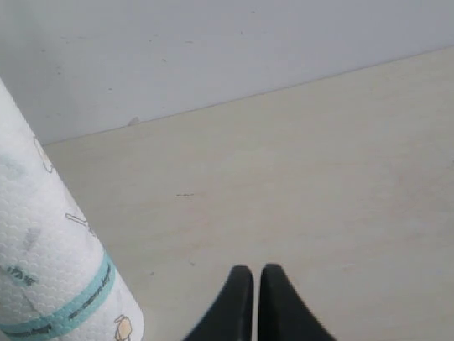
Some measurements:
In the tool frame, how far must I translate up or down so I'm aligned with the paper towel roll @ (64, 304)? 9.5 cm down
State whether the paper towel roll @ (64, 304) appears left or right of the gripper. left
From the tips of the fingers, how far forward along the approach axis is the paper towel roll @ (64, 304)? 12.5 cm
